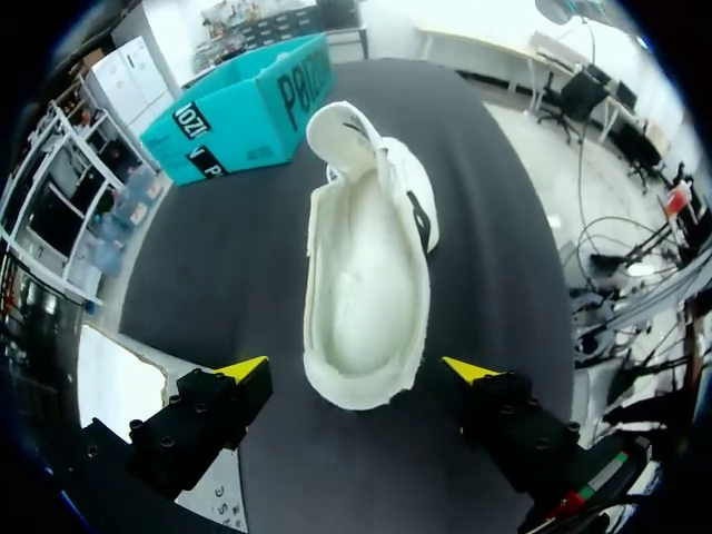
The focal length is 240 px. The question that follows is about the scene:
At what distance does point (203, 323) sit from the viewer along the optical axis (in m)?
0.242

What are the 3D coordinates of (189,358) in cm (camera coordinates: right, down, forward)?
(-20.8, 10.7, 22.5)

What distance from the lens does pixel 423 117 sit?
1.174 ft

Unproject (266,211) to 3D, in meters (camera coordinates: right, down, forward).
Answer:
(-0.122, -0.083, 0.296)

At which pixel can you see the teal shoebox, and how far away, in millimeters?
(250, 106), 228 millimeters

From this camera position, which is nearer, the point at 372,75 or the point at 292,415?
the point at 292,415

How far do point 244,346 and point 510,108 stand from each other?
2.941 meters

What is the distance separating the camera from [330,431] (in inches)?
7.24

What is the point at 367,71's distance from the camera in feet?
1.640

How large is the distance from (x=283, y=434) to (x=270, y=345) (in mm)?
95

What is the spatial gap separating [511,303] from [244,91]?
402mm

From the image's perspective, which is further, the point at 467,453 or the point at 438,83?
the point at 438,83

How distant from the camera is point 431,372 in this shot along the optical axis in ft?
0.644

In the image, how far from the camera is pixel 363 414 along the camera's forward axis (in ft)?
0.616

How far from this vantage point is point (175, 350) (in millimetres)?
230

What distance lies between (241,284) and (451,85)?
0.666m

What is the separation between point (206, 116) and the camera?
22.9 cm

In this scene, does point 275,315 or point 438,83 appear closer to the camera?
point 275,315
